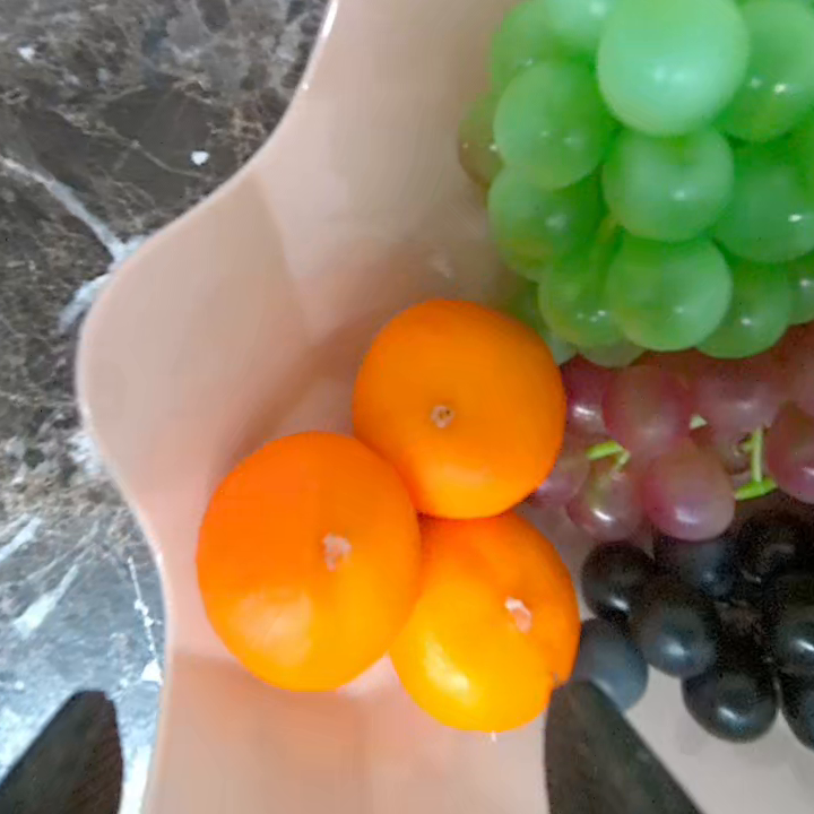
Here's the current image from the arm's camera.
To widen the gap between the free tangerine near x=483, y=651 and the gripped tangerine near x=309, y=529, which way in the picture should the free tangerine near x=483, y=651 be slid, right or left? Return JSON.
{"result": "right"}

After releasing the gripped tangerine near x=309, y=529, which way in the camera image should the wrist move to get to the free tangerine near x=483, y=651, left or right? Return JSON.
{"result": "right"}

